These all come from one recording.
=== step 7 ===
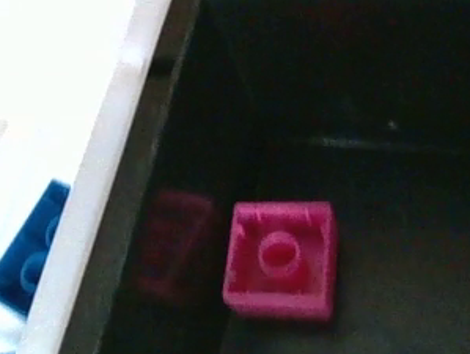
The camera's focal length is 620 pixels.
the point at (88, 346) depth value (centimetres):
13.6
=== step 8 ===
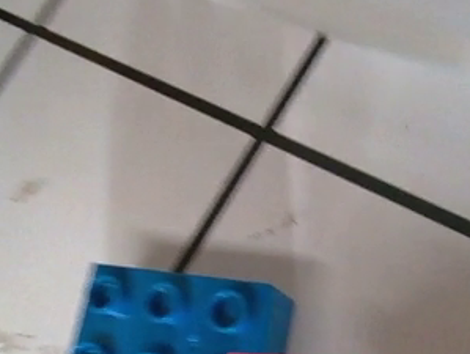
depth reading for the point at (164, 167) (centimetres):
18.1
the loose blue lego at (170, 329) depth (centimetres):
13.9
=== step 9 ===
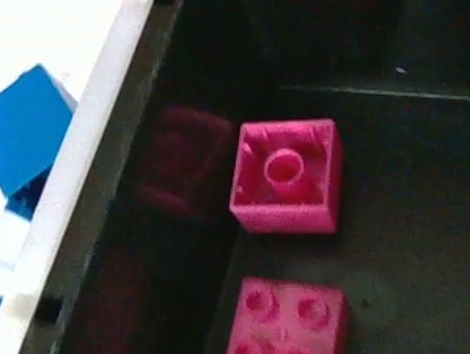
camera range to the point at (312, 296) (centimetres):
17.8
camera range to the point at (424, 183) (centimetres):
20.6
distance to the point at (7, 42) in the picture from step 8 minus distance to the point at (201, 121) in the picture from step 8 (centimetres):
4.4
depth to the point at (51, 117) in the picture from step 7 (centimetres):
26.3
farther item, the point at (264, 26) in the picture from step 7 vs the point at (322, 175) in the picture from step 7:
point at (322, 175) in the picture from step 7
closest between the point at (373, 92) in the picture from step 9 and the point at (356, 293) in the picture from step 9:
point at (356, 293) in the picture from step 9
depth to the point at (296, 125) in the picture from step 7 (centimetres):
22.2
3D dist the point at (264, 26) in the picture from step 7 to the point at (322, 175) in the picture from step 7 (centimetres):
6.5
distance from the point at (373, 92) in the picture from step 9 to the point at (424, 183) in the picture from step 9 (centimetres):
4.1
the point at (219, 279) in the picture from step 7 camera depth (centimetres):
20.0
